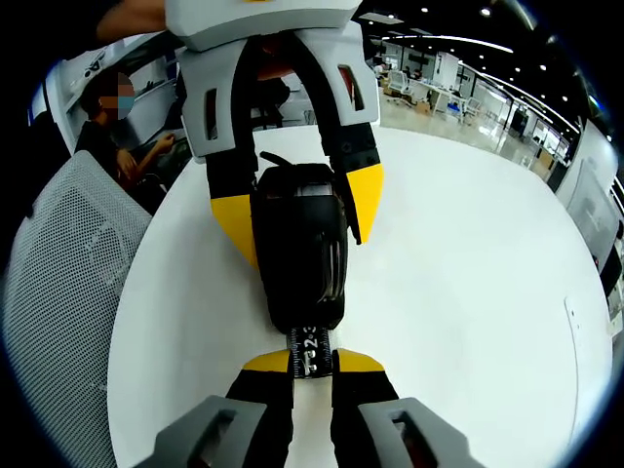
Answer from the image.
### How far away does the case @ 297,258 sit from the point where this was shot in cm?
Depth: 10.4 cm.

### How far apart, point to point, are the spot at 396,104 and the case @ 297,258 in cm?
Somewhere around 391.9 cm.

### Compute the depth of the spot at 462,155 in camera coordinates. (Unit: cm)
Maybe 32.9 cm.

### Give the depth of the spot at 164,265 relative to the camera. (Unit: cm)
Around 17.4 cm.

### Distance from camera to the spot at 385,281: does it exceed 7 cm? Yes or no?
Yes.

